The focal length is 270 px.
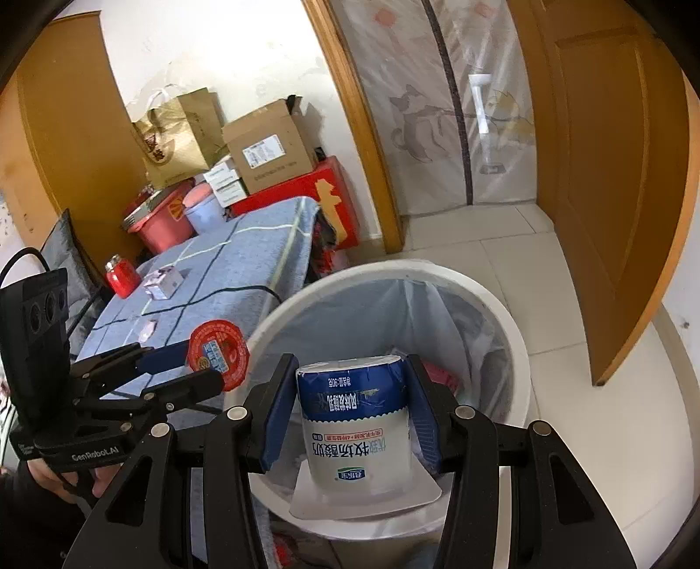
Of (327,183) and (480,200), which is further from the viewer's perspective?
(480,200)

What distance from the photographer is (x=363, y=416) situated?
0.090 meters

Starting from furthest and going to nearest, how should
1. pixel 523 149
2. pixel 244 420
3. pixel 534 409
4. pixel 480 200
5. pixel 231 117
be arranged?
pixel 480 200 > pixel 523 149 > pixel 231 117 > pixel 534 409 > pixel 244 420

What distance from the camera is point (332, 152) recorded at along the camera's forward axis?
2.909ft

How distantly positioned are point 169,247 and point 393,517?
1.111 metres

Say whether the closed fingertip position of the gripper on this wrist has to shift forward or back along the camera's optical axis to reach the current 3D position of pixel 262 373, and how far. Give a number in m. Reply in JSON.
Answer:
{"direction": "forward", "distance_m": 0.113}

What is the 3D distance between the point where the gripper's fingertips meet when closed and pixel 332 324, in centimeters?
16.3

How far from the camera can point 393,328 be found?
289 mm

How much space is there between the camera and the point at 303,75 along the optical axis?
2.253 feet

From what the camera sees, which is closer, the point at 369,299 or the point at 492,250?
the point at 369,299

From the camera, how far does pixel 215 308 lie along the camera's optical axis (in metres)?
0.306

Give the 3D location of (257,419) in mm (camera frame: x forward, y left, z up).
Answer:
(74, 28, -39)

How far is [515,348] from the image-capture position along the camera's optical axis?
0.516ft

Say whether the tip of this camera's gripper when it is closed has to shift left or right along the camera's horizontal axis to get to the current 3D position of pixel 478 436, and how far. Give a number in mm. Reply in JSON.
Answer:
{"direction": "right", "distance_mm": 36}

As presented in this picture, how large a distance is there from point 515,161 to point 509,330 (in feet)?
4.209

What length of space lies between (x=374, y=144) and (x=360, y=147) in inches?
2.07

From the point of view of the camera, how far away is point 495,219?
44.23 inches

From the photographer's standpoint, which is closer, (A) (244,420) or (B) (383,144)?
(A) (244,420)

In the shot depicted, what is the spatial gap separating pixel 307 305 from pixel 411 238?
3.352 ft

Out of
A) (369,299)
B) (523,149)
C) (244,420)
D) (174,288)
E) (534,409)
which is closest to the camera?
(244,420)

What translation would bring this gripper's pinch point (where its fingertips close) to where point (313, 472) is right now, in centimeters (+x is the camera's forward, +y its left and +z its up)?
(-3.9, 1.5, -3.5)

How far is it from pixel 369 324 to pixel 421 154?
1099mm

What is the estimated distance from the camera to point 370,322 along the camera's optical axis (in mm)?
292

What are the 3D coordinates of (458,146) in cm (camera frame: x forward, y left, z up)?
(103.4, -51.0, 68.0)

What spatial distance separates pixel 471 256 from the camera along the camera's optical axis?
3.280 ft

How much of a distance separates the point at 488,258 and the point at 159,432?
111.3 centimetres

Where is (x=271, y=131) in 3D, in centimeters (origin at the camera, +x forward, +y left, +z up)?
(69.7, 23.6, 50.0)
